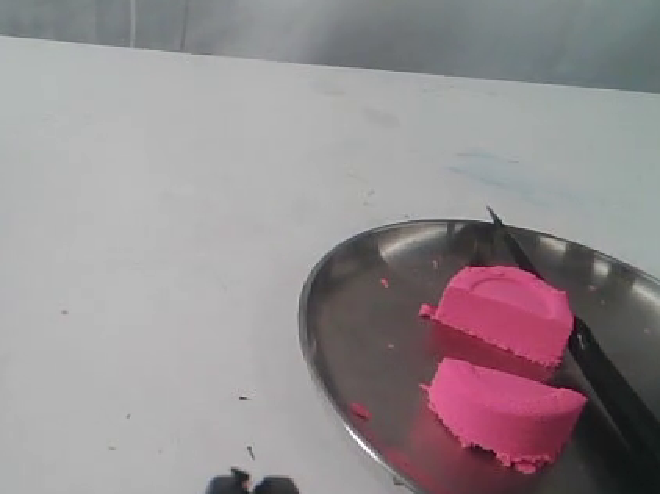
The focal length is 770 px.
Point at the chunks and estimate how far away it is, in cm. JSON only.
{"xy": [504, 313], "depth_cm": 40.6}
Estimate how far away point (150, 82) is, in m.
0.651
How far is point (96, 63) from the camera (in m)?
0.669
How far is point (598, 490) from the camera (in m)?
0.344
